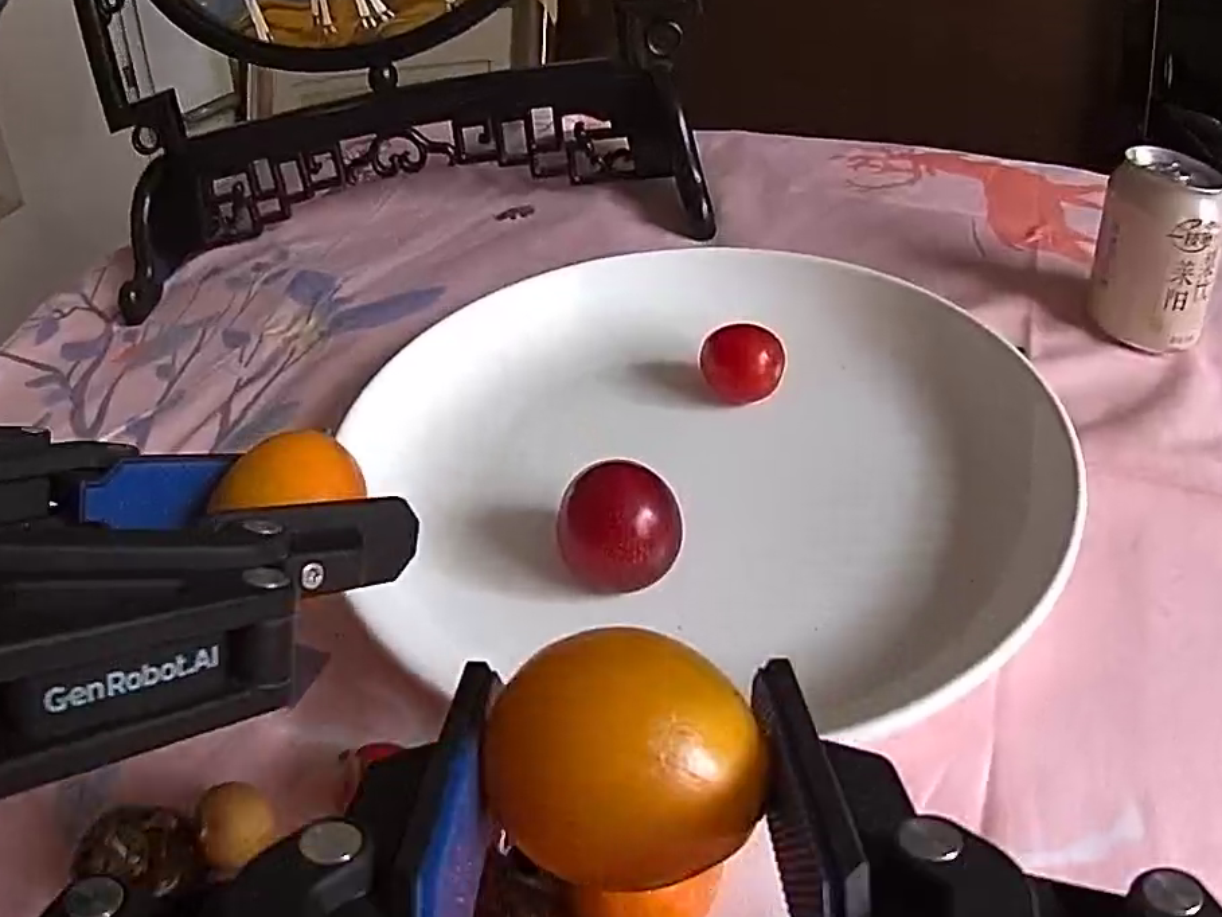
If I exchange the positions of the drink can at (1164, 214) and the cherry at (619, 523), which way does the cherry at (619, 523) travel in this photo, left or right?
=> Right.
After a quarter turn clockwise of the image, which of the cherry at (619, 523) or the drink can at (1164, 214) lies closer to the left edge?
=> The cherry.
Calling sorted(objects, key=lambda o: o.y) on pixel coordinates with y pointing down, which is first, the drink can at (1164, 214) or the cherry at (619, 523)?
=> The drink can.
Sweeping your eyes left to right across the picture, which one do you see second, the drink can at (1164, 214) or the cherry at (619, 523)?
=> The drink can.
